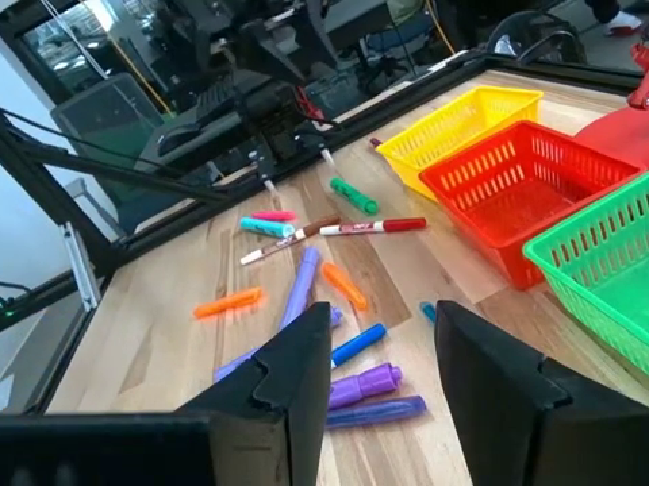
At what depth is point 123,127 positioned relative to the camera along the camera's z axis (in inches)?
109.53

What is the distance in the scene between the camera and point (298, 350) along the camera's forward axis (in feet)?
0.255

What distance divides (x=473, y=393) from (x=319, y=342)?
3.0cm

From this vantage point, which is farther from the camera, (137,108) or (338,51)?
(137,108)

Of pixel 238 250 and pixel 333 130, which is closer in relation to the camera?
pixel 238 250

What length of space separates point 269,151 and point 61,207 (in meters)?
0.344

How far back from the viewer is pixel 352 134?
74.1 cm

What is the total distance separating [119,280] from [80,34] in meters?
3.233

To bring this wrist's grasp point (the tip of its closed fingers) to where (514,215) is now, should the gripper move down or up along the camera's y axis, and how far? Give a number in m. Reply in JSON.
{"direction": "up", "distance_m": 0.043}

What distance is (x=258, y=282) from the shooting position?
504mm

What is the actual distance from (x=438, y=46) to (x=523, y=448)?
3.557 m

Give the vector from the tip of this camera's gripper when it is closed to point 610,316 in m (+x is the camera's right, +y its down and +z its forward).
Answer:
(0.123, 0.018, 0.096)

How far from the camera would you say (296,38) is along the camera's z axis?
48.3 centimetres

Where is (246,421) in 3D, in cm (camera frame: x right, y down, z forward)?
(-0.8, 1.8, 4.5)

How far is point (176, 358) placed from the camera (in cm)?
45.8

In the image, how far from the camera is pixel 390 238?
0.452m

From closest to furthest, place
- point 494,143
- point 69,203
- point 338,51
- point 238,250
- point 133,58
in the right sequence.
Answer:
point 494,143 → point 238,250 → point 69,203 → point 338,51 → point 133,58

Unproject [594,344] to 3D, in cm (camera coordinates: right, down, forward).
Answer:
(16.3, 6.2, 25.3)

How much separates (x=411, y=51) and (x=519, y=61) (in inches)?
114.95

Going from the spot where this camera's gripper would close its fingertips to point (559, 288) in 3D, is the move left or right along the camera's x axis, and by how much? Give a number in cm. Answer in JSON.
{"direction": "right", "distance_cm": 12.4}

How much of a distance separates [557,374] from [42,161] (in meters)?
0.779

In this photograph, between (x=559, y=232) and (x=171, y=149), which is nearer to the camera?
(x=559, y=232)

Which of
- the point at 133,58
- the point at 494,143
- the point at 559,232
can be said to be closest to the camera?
the point at 559,232

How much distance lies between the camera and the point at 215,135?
3.468ft

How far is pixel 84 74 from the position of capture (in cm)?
328.9

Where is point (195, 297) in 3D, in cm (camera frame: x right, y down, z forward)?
(-15.8, 6.7, 54.6)

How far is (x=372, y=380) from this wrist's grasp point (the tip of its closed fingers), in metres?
0.202
